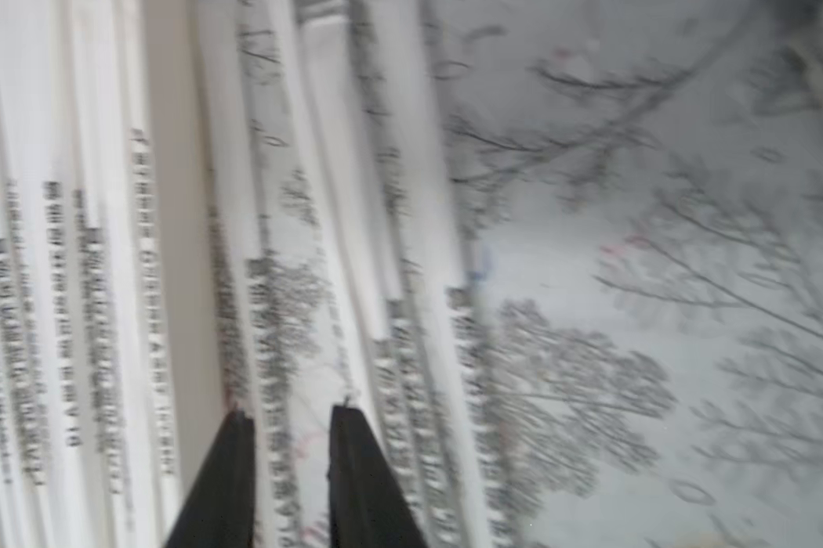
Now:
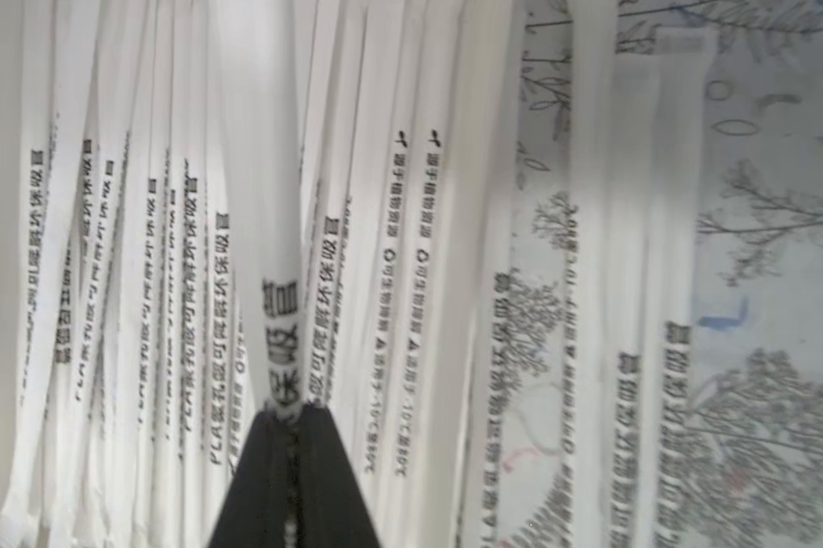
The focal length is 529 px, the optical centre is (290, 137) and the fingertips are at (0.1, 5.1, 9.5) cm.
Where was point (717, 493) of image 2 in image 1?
[492, 455]
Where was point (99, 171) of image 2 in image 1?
out of view
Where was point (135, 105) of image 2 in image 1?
out of view
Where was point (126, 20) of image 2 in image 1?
out of view
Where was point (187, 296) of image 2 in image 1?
out of view
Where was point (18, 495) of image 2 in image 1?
out of view
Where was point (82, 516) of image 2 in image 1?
out of view
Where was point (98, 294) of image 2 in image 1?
out of view
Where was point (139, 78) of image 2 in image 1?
out of view
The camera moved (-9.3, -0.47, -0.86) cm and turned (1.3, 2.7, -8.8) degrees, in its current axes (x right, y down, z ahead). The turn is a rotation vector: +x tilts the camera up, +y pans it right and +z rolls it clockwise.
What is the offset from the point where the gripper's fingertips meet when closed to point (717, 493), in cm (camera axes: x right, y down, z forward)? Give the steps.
Same point in image 1: (492, 455)
Lens distortion: small
Without the rotation = (492, 455) rotated by (-1.3, -2.7, 8.8) degrees = (415, 492)
Parallax in x = 415 - 717 = -302 px
Pixels from centre = 415 - 290 = 125 px
Depth = (focal length * move right - pixels from centre * move ahead) / parallax = (529 * (-9.3) - 125 * (-0.86)) / (-302) = (-4919.7 - (-107.5)) / (-302) = -4812.2 / (-302) = 15.9 cm
Right of the camera: about 12.9 cm
Down from the camera: about 10.0 cm
Offset = (right, down, depth) - fingertips = (12.9, 10.0, 15.9) - (0.1, 5.1, 9.5) = (12.8, 4.9, 6.4) cm
Between the fingers? no
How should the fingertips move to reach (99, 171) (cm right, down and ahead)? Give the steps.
Same point in image 1: out of view, so can't triangulate
Estimated depth: about 21.1 cm
Right of the camera: about -7.6 cm
Down from the camera: about 1.2 cm
Offset = (right, down, depth) - fingertips = (-7.6, 1.2, 21.1) - (0.1, 5.1, 9.5) = (-7.7, -3.9, 11.6) cm
Between the fingers? no
